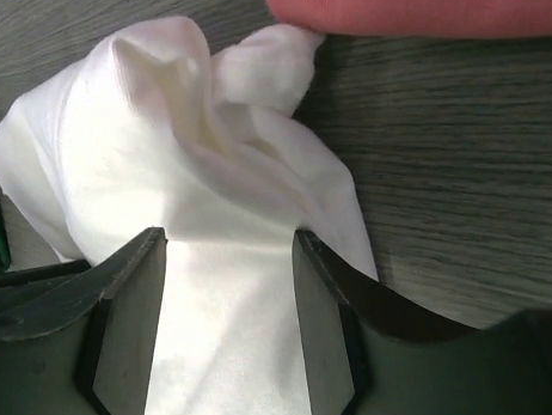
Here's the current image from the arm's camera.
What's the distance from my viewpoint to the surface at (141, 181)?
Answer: The surface at (141, 181) sits about 148 millimeters away.
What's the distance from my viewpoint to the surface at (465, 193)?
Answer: The surface at (465, 193) sits about 128 millimeters away.
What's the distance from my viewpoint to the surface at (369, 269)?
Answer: The surface at (369, 269) sits about 149 millimeters away.
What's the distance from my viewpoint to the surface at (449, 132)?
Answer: The surface at (449, 132) sits about 125 millimeters away.
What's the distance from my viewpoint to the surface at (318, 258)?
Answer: The surface at (318, 258) sits about 119 millimeters away.
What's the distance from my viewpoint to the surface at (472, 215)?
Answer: The surface at (472, 215) sits about 128 millimeters away.
